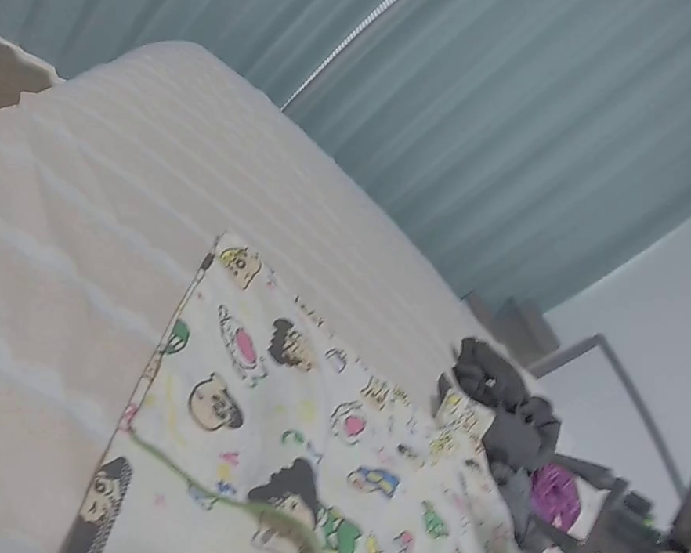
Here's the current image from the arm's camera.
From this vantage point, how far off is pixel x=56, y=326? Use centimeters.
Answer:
17.0cm
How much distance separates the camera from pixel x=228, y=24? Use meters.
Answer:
1.247m
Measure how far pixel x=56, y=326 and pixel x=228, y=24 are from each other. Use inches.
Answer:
54.6in
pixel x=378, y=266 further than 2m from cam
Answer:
no
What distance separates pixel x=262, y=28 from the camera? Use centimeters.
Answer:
127.5cm
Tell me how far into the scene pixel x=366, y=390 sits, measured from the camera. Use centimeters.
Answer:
41.1cm
